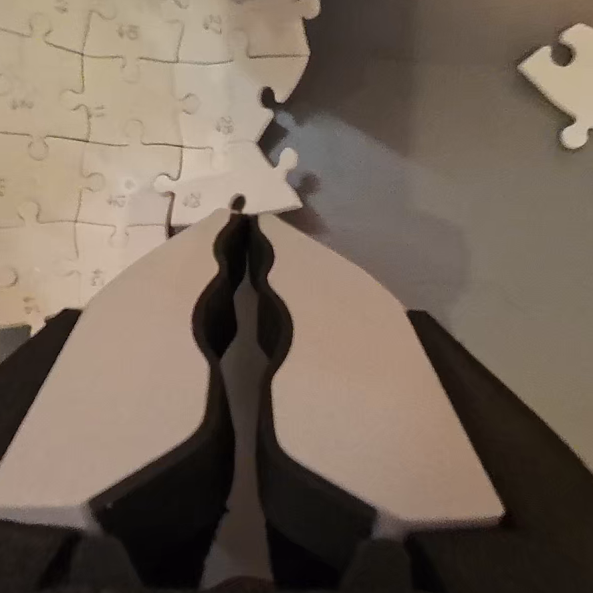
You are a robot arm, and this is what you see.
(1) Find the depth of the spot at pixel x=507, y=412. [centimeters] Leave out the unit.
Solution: 8.1
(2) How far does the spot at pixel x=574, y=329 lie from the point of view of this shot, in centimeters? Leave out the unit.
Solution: 14.2
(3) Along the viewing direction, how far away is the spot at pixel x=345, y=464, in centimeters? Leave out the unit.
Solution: 7.1
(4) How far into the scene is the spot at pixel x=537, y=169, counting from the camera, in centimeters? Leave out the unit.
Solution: 14.0
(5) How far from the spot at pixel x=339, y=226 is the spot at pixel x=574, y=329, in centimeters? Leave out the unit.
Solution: 6.4
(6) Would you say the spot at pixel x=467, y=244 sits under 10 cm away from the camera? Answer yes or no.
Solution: no
